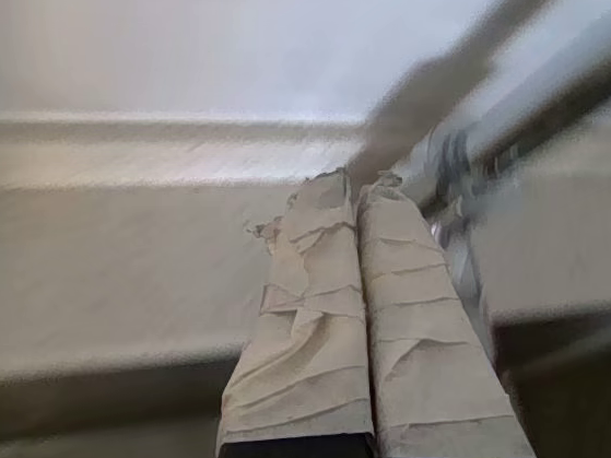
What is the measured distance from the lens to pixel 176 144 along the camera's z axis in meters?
0.348

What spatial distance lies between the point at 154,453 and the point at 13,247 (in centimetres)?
24.8

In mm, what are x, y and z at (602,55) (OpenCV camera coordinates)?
(106, -62, 256)

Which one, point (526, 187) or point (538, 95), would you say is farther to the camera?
point (526, 187)

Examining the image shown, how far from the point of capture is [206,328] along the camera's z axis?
13.10 inches

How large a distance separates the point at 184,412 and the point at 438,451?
43.9 centimetres

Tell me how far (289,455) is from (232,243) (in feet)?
0.886

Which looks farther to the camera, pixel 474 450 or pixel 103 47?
pixel 103 47

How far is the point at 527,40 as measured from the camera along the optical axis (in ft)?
1.089

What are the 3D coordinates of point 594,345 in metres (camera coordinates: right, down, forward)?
(0.230, 0.094, 0.575)

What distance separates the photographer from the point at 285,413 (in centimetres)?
8.8

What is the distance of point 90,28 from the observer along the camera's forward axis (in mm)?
269

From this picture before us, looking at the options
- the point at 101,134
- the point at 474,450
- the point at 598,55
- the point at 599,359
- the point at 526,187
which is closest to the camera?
the point at 474,450

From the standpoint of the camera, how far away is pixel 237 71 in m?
0.312

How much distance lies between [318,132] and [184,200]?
78 mm

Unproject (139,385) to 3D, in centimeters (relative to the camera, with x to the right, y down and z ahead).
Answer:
(-9.4, 8.7, 39.3)

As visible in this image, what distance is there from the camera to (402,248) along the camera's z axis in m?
0.111

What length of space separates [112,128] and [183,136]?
0.114 ft

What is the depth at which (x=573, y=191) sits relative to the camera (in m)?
0.445

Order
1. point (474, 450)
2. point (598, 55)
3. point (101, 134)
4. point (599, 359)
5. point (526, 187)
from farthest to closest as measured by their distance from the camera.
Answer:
point (599, 359)
point (526, 187)
point (101, 134)
point (598, 55)
point (474, 450)

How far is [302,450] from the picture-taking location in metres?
0.084

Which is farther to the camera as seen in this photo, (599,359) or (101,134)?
(599,359)

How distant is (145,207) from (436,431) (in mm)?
271
